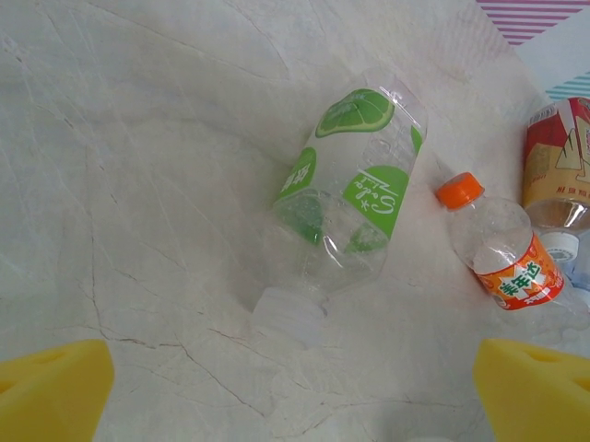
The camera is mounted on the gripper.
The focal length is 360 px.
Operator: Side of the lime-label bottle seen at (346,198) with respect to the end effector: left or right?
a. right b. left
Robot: a.
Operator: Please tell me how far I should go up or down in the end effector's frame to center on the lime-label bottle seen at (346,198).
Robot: Up by 0.8cm.
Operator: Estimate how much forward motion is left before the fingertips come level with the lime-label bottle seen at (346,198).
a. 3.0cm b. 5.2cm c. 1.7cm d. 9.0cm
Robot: d.
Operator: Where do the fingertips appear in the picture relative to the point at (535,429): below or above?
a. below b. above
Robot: b.
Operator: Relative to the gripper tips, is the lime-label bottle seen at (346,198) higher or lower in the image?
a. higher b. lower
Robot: a.
